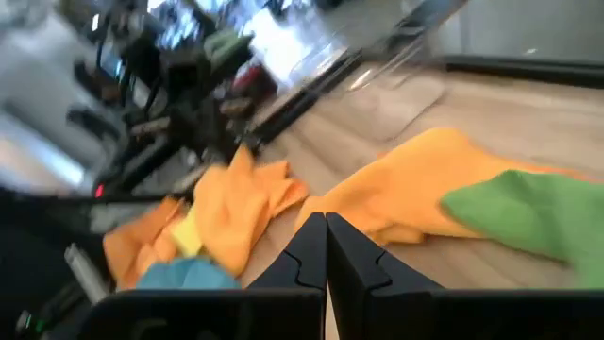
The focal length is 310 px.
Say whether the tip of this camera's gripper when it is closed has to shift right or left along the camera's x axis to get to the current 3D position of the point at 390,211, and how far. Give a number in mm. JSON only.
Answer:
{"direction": "right", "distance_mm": 82}

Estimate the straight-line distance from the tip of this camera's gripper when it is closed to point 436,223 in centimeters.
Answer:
22.8

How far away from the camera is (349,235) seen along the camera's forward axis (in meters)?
0.085

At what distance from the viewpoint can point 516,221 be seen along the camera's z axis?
25.8cm

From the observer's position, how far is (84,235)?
63.8cm

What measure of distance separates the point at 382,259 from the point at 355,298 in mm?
11

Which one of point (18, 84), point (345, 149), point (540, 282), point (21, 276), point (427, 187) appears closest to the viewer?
point (540, 282)

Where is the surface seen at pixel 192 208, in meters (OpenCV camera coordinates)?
(-0.208, 0.071, 0.586)

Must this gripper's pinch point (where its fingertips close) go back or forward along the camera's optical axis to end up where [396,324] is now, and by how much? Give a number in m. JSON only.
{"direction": "back", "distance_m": 0.060}

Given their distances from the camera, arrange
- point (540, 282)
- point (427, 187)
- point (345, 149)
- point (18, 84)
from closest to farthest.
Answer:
point (540, 282)
point (427, 187)
point (345, 149)
point (18, 84)

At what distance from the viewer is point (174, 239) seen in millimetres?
519

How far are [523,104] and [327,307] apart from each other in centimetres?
34.3

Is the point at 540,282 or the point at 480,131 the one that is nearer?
the point at 540,282

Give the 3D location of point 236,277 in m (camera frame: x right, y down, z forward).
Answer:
(-0.094, 0.153, 0.441)

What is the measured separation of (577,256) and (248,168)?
475mm

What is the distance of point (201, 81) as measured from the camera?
465mm

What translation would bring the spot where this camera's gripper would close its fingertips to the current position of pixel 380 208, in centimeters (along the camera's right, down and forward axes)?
(7.4, 2.0, 21.4)

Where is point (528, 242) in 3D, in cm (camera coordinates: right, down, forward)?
(18.7, 5.8, 24.8)

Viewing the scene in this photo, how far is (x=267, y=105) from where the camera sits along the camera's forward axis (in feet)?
2.683

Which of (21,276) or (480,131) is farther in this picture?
(21,276)

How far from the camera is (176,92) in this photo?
0.475m

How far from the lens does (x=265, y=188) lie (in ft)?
1.734

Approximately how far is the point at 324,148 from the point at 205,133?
0.209 metres

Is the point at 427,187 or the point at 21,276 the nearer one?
the point at 427,187

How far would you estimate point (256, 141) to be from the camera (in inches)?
27.01

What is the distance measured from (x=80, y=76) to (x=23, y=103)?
69.4 cm

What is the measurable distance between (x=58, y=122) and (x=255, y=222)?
4.376 m
